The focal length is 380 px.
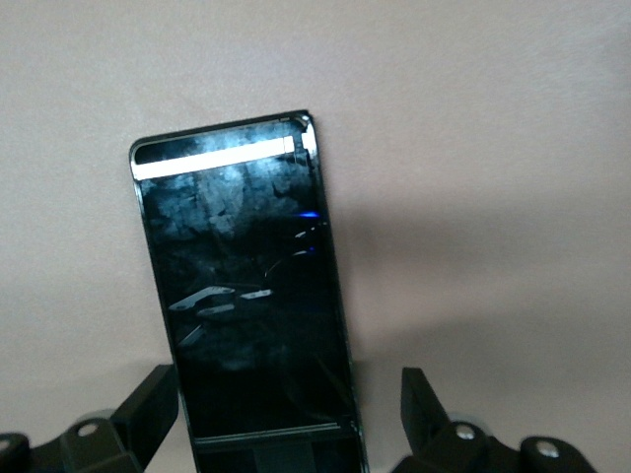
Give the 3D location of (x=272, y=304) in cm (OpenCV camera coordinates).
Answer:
(-1.8, 2.6, 15.1)

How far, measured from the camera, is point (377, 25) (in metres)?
0.147

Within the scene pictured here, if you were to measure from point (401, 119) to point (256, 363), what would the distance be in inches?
4.48

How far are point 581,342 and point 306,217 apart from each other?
5.11 inches

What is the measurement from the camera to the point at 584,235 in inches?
6.18

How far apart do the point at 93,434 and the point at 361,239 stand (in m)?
0.110

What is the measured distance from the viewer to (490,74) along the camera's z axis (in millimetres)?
150

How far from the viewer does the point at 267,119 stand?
0.143 m

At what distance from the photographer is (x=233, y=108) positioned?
0.151m

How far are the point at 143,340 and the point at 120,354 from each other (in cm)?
1.2

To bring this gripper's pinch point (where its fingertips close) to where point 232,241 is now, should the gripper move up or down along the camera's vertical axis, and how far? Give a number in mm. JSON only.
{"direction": "up", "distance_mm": 58}

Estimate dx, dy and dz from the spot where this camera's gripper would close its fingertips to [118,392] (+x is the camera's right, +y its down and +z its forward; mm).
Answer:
(-76, 8, 1)

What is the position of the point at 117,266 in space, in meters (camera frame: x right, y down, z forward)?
(-0.084, 0.012, 0.159)

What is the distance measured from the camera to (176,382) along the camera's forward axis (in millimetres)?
151

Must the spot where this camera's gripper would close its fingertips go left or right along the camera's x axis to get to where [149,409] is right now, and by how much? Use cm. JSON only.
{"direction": "left", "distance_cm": 4.5}

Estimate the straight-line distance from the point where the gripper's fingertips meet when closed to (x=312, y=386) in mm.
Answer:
12

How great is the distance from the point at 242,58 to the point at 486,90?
0.097 meters

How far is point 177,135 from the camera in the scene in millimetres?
144

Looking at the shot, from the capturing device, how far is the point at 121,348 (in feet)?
0.534

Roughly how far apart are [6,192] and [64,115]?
1.59 inches

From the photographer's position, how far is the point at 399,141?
0.502 ft

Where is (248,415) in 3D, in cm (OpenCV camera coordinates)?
(-2.9, 7.3, 15.7)
